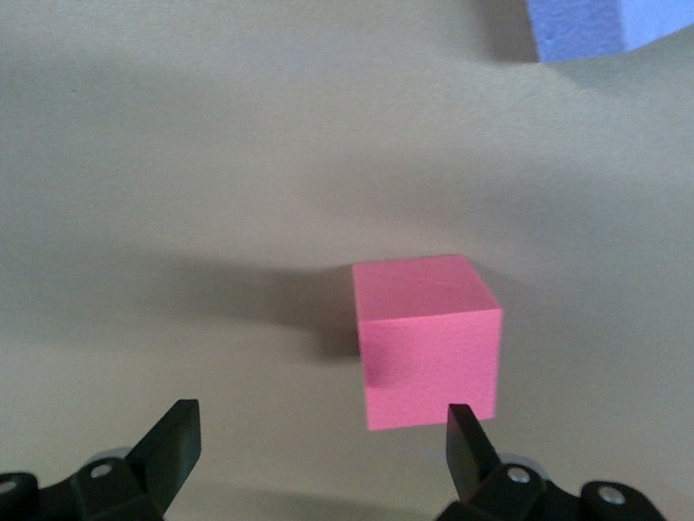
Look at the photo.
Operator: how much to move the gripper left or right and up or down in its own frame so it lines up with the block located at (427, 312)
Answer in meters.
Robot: Right by 0.042 m; up by 0.042 m
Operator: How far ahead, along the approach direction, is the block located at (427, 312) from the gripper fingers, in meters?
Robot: About 0.014 m
